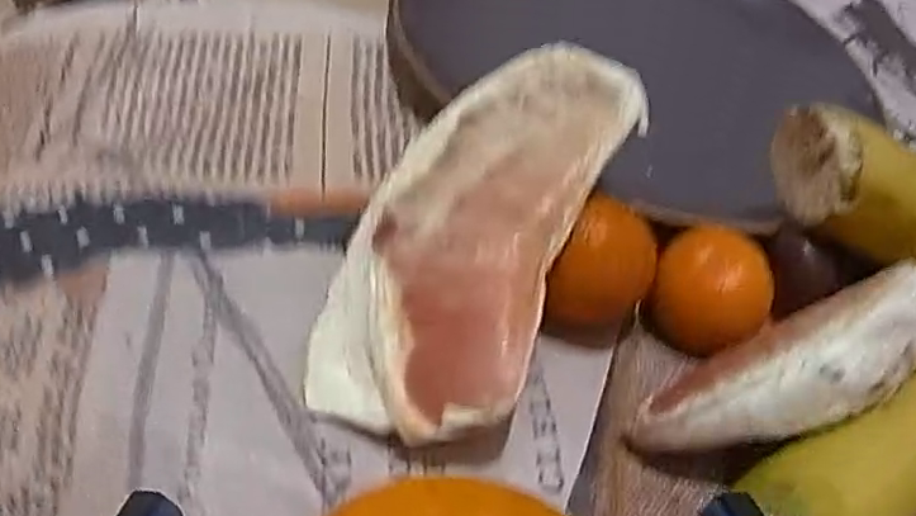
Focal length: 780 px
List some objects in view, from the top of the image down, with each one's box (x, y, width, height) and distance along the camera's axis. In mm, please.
1. pomelo slice: [304, 44, 342, 400]; 171 mm
2. orange fruit: [545, 194, 113, 137]; 189 mm
3. orange fruit: [649, 226, 126, 130]; 194 mm

